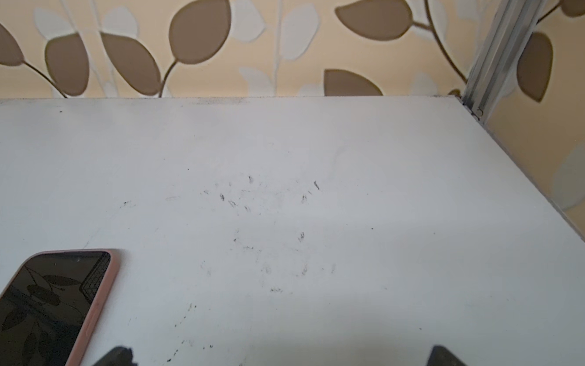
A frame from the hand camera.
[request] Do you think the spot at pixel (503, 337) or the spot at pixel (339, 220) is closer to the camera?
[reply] Closer: the spot at pixel (503, 337)
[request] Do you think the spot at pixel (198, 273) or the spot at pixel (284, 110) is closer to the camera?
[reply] Closer: the spot at pixel (198, 273)
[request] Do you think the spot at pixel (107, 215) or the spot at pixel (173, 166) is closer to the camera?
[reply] Closer: the spot at pixel (107, 215)
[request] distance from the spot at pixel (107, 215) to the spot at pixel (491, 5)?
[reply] 0.543 metres
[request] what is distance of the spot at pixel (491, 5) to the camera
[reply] The camera is 0.432 metres from the spot at pixel (491, 5).
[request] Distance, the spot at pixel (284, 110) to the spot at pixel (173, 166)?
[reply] roughly 0.180 metres
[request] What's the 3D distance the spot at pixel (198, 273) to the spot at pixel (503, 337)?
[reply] Close to 0.221 metres.
